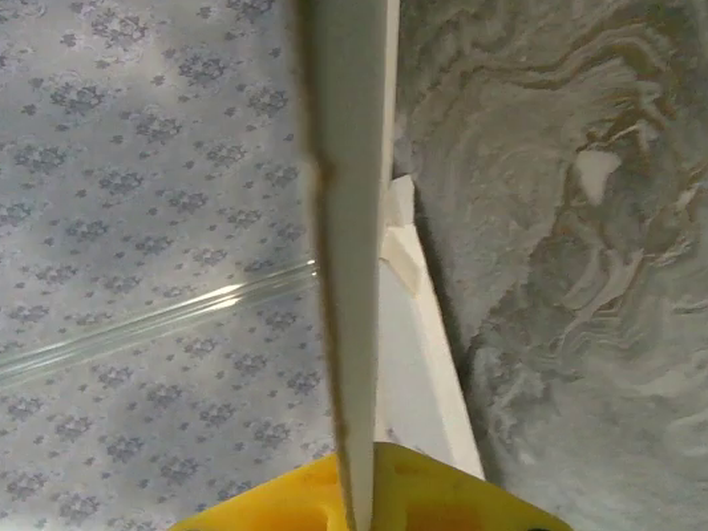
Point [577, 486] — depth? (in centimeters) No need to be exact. about 26 centimetres
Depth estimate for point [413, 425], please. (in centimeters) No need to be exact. about 45 centimetres
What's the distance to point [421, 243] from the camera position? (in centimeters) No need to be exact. about 37 centimetres
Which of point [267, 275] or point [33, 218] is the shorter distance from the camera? point [33, 218]
